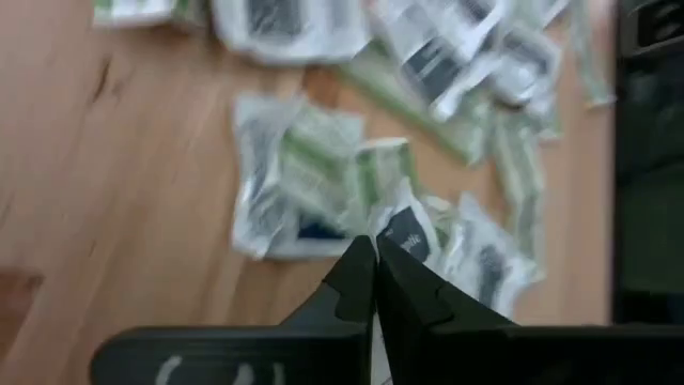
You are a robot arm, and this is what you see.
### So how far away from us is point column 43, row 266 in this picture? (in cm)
7.7

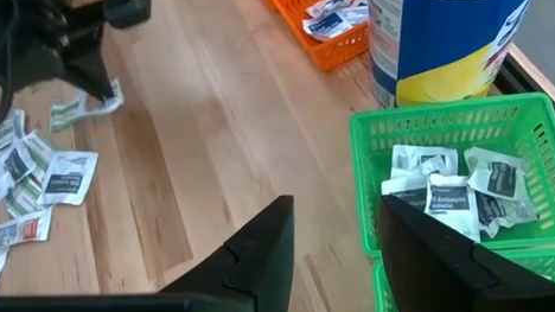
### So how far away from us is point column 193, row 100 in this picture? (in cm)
41.5

